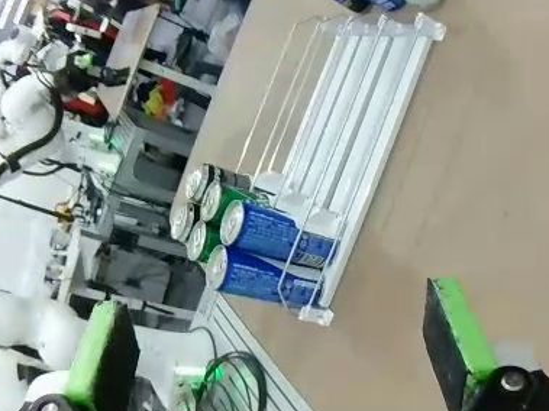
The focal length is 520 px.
**I want to know how far the spot at column 222, row 371 is from the spot at column 527, row 128. Answer in meters. Format: JSON**
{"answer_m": 0.854}

**the depth at the spot at column 493, row 319 in meters? Format: JSON**
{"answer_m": 0.419}

**Length of the straight line joining the spot at column 338, row 91 and the spot at column 493, row 319 in meters? Format: JSON**
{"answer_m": 0.403}

**What's the distance from my viewpoint to the spot at column 527, row 128 in meters? Format: JSON**
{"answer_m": 0.433}

**Please determine whether the spot at column 338, row 91 is closer to the camera than the spot at column 222, row 371. Format: JSON**
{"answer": true}

**For my depth test, please say which of the spot at column 455, row 13 and the spot at column 527, row 207 is the farther object. Format: JSON**
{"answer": "spot at column 455, row 13"}

